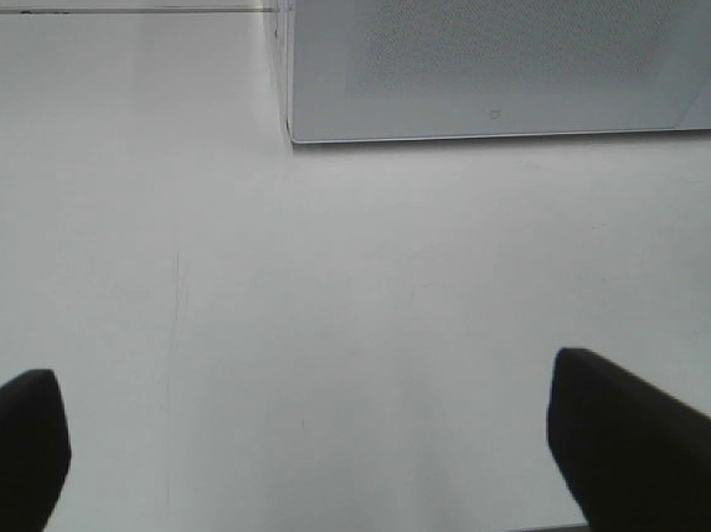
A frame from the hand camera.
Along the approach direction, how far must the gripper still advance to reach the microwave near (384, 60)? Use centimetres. 38.9
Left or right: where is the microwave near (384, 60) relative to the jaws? right
